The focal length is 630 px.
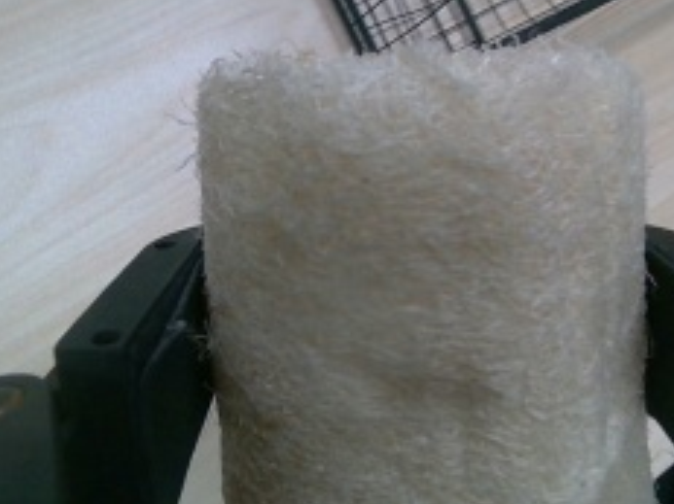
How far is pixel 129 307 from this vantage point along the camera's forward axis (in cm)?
7.5

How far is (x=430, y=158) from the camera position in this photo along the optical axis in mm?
67

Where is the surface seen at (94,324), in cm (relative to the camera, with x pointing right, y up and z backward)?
(-2.7, -0.8, -7.2)

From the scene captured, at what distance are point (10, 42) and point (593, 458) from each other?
0.21 m

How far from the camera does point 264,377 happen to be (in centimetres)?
7.9

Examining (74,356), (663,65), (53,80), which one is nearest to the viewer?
(74,356)

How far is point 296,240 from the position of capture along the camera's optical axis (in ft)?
0.24

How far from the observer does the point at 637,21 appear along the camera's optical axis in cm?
27.1

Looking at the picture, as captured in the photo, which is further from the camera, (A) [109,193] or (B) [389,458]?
(A) [109,193]

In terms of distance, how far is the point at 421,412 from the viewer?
0.07m

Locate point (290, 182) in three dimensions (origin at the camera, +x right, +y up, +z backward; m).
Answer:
(-0.005, 0.008, -0.072)

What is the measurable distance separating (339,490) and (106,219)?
0.17m

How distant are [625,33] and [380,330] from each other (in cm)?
25.5

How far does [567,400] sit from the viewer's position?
73 mm

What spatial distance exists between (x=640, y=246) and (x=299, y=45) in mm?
178

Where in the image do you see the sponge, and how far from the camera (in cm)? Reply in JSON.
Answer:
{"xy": [421, 316], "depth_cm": 7.1}

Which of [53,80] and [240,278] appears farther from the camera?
[53,80]

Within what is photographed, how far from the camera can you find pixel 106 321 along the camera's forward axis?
72mm
